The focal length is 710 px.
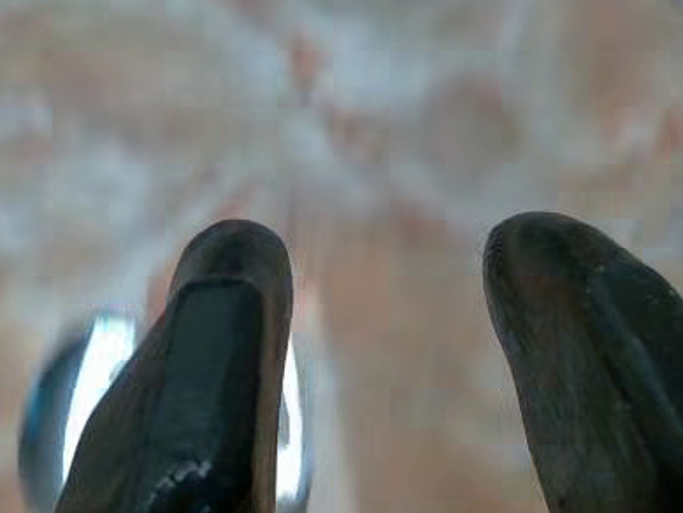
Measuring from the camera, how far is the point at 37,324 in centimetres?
21.5

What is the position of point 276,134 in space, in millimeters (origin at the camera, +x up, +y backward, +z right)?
(49, -282, -27)

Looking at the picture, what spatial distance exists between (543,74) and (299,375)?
0.18 m

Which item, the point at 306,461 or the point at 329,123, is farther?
the point at 329,123

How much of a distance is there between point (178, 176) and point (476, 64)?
0.14 m

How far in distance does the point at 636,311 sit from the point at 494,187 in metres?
0.19

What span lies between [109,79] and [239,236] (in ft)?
0.84

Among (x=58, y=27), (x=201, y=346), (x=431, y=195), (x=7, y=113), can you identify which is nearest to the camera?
(x=201, y=346)

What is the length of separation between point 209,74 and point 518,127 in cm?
13.8

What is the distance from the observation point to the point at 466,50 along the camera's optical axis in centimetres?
32.2

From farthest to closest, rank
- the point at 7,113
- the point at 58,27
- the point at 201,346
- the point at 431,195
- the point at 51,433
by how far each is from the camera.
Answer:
the point at 58,27
the point at 7,113
the point at 431,195
the point at 51,433
the point at 201,346

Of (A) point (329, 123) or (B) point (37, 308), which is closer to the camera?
(B) point (37, 308)

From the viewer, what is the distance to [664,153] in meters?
0.27

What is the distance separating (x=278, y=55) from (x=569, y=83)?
0.13m

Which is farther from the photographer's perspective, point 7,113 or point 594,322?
point 7,113

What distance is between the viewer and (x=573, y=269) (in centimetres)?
8.3

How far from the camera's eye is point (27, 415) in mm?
171

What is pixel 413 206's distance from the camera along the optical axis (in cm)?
24.9

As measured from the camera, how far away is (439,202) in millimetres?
250

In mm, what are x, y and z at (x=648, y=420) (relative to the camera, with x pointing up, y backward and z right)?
(-14, -63, 26)

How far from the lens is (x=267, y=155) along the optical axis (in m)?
0.27

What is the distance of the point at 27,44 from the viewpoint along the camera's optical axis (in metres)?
0.34

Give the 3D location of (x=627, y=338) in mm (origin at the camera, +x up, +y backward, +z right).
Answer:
(-8, -70, 27)
